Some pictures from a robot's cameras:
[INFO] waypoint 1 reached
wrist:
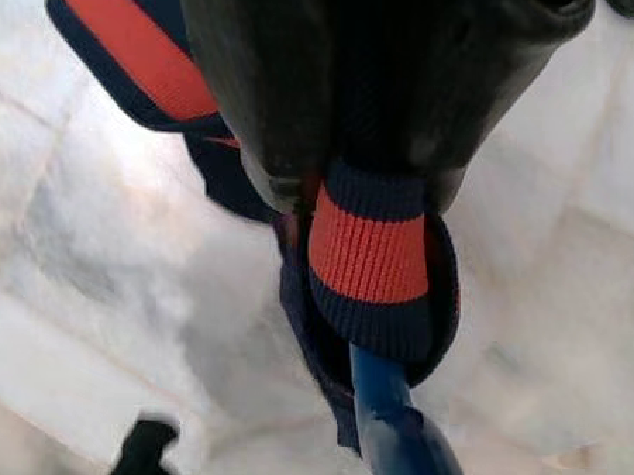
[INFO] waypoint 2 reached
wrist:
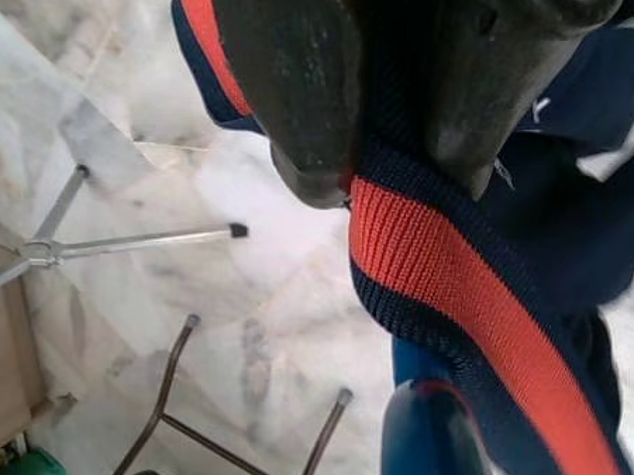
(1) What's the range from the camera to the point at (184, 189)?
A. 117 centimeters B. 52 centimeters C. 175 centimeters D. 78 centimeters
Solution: A.
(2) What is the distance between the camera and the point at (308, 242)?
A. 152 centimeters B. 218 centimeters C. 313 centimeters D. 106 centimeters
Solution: D.
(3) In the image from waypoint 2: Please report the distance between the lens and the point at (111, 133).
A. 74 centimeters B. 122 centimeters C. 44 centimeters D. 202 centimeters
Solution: B.
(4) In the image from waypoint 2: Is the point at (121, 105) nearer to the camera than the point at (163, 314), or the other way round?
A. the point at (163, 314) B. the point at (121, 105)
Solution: B.
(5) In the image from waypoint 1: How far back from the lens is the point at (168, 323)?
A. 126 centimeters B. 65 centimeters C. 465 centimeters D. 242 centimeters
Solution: B.
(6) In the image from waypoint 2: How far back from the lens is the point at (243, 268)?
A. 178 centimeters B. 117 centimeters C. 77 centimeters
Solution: B.
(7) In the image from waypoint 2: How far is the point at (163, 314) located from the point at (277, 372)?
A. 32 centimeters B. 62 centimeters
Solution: A.
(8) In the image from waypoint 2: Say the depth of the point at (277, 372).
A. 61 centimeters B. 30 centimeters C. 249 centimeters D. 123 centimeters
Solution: D.
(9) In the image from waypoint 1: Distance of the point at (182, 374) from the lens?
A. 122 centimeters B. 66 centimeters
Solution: B.
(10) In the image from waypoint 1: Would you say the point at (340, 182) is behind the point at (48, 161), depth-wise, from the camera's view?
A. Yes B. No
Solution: B.
